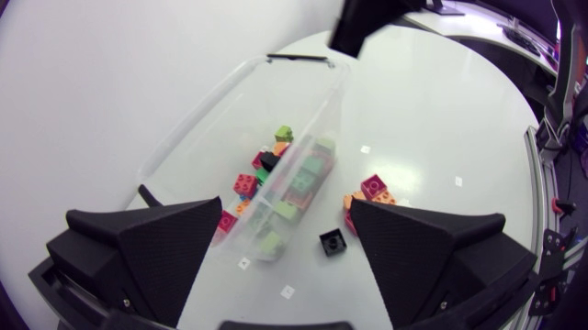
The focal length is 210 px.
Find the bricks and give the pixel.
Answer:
[294, 183]

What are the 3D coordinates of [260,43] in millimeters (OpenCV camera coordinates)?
(-92, -395, 700)

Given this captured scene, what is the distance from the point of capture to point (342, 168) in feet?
1.19

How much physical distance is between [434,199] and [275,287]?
28.9 cm

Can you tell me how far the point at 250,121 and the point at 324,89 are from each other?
144mm

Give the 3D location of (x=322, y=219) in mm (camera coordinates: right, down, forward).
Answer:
(59, 111, 312)

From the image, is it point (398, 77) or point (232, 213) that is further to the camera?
point (398, 77)

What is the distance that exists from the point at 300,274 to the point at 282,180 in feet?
0.60

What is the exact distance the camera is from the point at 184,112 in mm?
544

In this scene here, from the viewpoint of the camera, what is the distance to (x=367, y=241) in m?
0.08

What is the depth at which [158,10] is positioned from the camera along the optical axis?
366 mm

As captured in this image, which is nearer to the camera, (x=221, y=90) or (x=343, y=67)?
(x=343, y=67)

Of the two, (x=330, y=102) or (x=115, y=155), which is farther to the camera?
(x=115, y=155)

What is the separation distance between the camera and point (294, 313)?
227mm

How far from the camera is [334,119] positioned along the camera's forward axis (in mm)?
285

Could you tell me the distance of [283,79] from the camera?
336mm

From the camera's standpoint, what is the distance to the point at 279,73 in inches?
13.00

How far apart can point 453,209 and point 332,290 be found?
0.23 m
